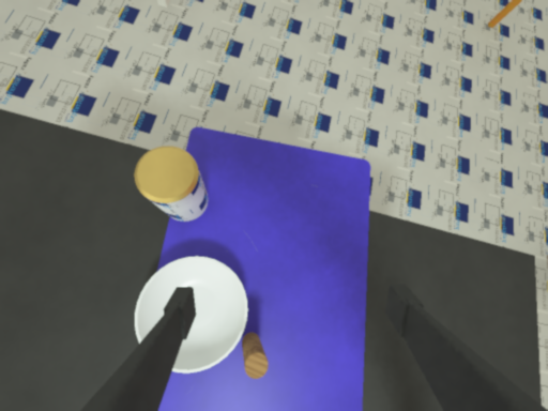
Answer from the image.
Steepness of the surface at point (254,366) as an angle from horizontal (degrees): 0°
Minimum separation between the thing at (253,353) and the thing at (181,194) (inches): 7.1 inches
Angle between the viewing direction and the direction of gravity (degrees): 16°
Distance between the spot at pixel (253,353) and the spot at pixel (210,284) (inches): 4.8 inches
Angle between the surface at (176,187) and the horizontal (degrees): 0°
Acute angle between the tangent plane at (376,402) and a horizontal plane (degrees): 0°
